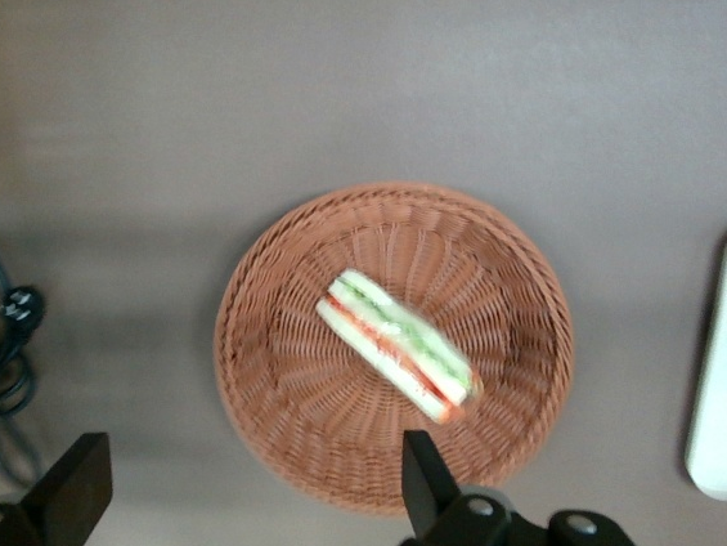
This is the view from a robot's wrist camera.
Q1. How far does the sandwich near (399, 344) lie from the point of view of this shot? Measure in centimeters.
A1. About 37.3 cm

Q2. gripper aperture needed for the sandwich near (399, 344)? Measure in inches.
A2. About 2.1 in

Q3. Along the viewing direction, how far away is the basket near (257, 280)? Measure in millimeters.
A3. About 411 mm

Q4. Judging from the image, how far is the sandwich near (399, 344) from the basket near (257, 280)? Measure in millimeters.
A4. About 126 mm

